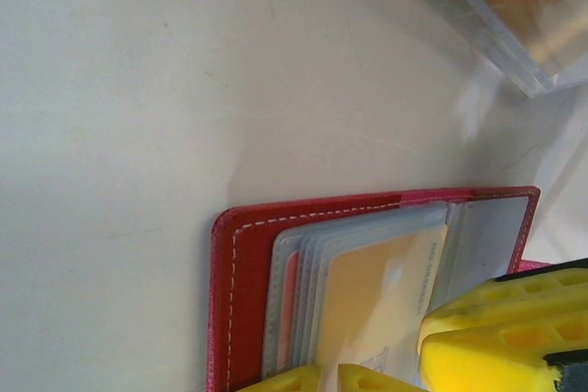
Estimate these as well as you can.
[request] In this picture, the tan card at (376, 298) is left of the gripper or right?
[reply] Right.
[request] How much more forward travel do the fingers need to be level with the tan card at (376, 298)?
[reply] 1.8 cm.
